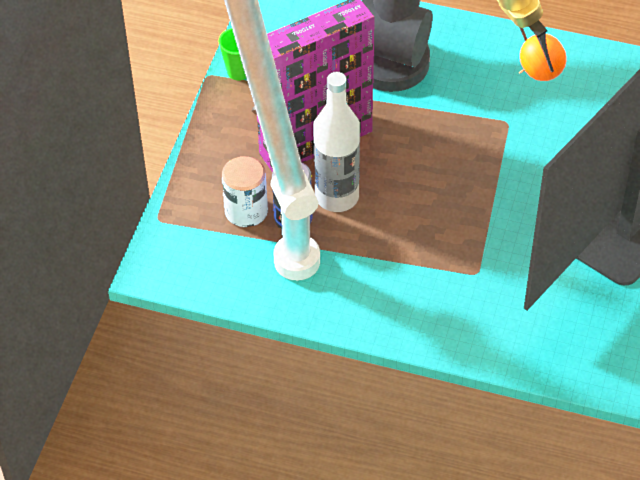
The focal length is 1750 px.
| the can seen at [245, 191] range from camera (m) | 2.94 |
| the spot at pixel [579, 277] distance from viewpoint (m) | 2.95 |
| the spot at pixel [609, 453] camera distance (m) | 3.75 |
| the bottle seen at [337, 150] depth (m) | 2.91 |
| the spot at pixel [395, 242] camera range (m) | 3.00 |
